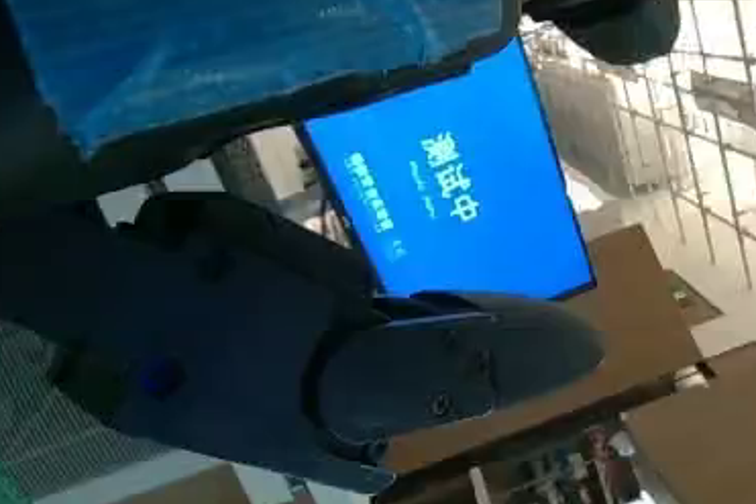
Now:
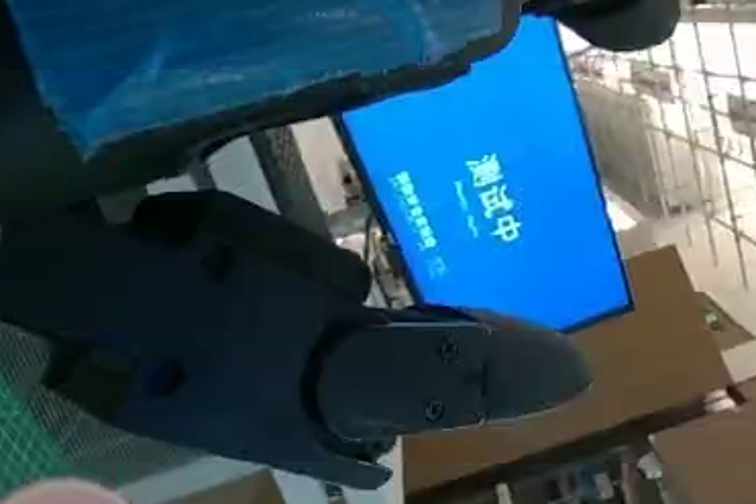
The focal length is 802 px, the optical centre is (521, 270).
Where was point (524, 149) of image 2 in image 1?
[480, 127]
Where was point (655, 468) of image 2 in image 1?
[627, 445]
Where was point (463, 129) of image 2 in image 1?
[417, 107]
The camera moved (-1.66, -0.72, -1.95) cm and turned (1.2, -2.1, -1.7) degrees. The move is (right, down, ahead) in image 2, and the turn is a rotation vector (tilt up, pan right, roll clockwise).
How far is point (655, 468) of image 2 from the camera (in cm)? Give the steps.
In image 1: (627, 445)
Lens distortion: small
With the camera's turn undone = (627, 445) rotated by (-1.2, 2.1, 1.7) degrees = (652, 467)
Shift in x = 652 - 655 = -3 px, too small to triangulate
Depth by eye ≈ 353.8 cm
